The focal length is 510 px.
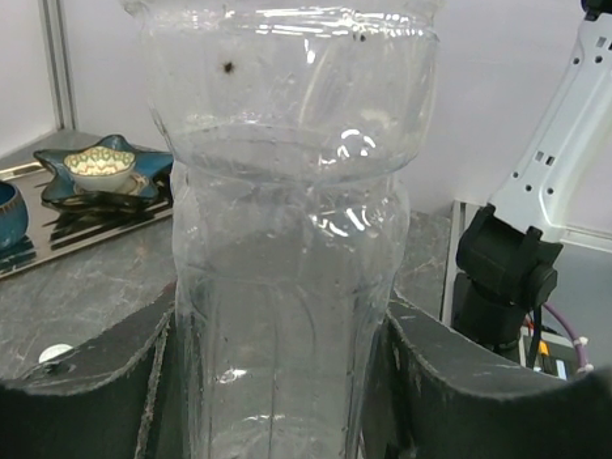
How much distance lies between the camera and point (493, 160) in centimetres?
78.5

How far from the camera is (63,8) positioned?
33.29 inches

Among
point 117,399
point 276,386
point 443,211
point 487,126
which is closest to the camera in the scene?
point 117,399

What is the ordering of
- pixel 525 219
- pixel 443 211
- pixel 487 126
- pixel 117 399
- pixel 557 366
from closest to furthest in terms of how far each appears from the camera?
pixel 117 399
pixel 525 219
pixel 557 366
pixel 487 126
pixel 443 211

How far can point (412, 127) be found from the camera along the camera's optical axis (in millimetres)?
82

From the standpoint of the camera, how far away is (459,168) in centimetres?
80.3

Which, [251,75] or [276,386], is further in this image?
[276,386]

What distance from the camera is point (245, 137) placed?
76 mm

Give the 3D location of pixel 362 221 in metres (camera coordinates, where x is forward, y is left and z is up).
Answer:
(0.084, -0.009, 0.001)

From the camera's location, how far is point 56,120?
940 mm

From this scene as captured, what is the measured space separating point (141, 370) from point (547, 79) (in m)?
0.759

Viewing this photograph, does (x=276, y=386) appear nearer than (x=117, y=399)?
No

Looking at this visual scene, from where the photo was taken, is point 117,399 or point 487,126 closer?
point 117,399

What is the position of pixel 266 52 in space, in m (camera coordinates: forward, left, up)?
(0.072, 0.006, 0.025)

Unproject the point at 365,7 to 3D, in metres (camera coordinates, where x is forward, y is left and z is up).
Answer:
(0.073, -0.009, 0.032)

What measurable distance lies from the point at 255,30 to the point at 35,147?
0.933 m

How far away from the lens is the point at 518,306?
0.506 m

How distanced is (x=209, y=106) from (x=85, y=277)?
22.19 inches

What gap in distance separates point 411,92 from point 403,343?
0.043 metres

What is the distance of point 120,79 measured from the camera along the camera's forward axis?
0.882 metres

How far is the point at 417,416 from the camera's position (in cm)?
8.1

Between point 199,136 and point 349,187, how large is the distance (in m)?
0.025

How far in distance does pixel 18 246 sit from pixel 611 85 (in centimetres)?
64.0
